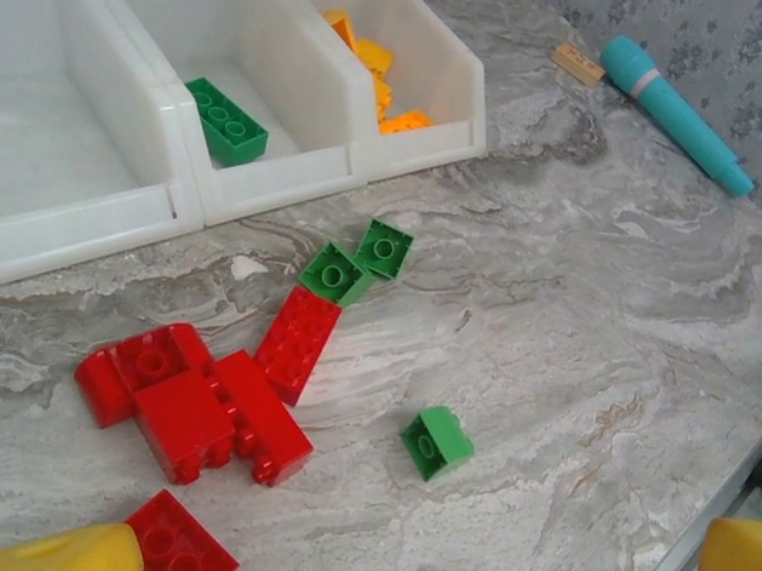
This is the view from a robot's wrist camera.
Give your best guess for how wide the lone green brick is. (in centimeters) Round it. Answer in JSON.
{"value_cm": 3}
